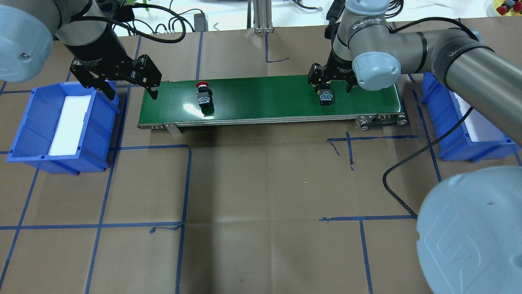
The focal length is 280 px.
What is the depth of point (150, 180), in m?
0.86
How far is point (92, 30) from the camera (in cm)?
41.6
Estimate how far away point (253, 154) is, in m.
0.87
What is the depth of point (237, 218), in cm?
79.4
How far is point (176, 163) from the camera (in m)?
0.87
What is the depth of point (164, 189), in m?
0.84
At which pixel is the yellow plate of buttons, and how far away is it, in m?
(503, 7), 1.125 m
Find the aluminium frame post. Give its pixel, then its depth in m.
(262, 12), 0.987 m
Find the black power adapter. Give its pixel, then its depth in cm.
(201, 24), 120.9 cm
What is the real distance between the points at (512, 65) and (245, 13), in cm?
104.6
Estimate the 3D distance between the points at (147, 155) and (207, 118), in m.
0.23
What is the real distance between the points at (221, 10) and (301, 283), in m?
1.10
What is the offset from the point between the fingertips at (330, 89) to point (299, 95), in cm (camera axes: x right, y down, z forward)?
-8.5, 1.0, 4.9
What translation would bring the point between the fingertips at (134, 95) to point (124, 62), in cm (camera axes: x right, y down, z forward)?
2.7, -3.9, -10.0
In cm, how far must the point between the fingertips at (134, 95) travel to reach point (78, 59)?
14.4
